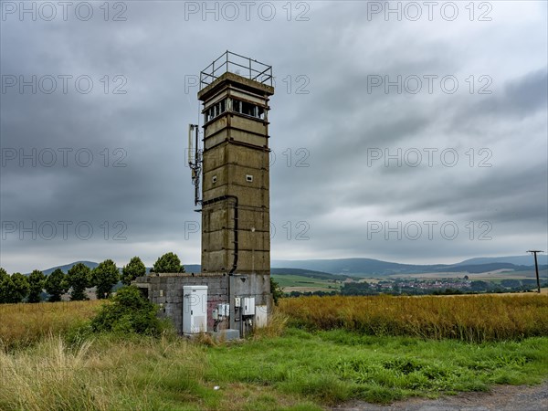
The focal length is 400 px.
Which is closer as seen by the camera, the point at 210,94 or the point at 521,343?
the point at 521,343

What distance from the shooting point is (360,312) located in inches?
778

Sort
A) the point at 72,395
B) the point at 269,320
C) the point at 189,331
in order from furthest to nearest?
the point at 269,320
the point at 189,331
the point at 72,395

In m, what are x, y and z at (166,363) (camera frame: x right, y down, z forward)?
(-2.68, 3.93, 10.09)

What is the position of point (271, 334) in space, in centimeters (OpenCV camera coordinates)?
(-11, 607, 1898)

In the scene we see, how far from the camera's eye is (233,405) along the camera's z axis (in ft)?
25.8

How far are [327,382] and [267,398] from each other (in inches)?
59.1

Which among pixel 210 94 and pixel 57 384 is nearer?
pixel 57 384

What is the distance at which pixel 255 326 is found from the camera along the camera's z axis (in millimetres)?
19781

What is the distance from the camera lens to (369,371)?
35.2ft

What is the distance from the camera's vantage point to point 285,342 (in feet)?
55.0

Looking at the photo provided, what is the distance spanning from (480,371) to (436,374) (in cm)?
152

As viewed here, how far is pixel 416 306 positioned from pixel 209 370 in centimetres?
1240

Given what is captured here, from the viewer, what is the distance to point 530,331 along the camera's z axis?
597 inches

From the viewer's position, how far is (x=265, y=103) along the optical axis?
75.9ft

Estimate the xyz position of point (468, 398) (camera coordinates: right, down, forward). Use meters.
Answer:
(4.31, 4.29, 8.98)

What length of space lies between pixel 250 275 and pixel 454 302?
10.3 meters

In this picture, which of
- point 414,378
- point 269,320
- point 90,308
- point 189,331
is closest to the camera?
point 414,378

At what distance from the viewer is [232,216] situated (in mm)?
20469

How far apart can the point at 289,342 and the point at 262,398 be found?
850 centimetres

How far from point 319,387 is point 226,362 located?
13.2 ft

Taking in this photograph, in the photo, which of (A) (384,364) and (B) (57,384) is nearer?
(B) (57,384)

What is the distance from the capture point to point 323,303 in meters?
24.5
